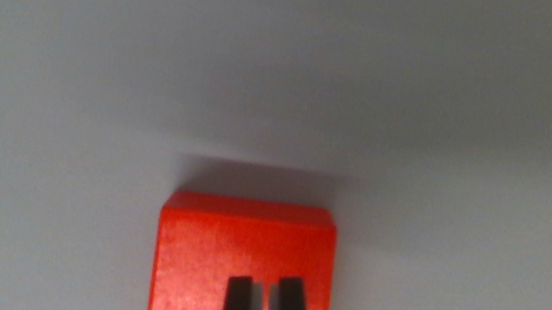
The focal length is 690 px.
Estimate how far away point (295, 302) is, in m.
0.133
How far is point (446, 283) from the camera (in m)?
0.192
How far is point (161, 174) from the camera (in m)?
0.192
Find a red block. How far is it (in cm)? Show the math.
Position in the image: (214, 239)
Endpoints: (155, 259), (331, 280)
Apparent size = sqrt((331 - 155)^2 + (280 - 259)^2) = 177 px
Physical size: about 4.3 cm
Distance from the camera = focal length * physical size / apparent size = 690 * 4.3 / 177 = 16.8 cm
